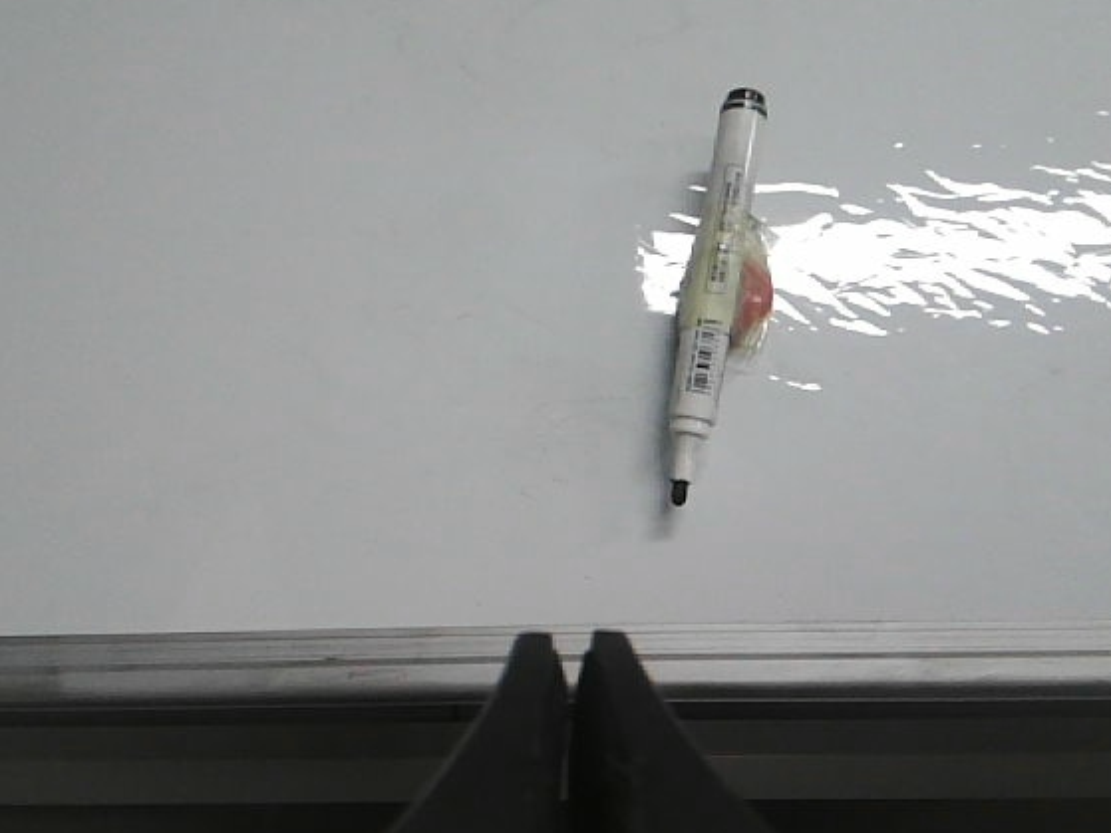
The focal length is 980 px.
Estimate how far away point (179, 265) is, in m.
0.331
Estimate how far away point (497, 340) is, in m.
0.322
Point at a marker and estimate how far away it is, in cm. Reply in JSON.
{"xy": [712, 283], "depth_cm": 30.1}
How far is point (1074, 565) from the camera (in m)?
0.299
